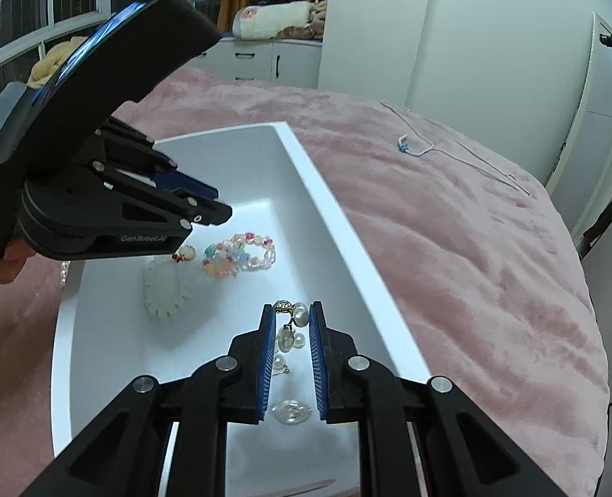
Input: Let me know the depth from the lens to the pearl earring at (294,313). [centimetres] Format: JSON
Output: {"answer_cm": 12.7}
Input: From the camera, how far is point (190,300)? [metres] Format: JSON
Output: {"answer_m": 0.227}
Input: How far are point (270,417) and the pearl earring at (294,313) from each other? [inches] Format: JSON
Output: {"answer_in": 4.1}
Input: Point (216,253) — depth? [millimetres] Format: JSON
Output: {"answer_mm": 262}
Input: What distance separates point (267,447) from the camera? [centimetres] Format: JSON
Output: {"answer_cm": 15.5}
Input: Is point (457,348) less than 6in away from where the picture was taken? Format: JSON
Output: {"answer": false}
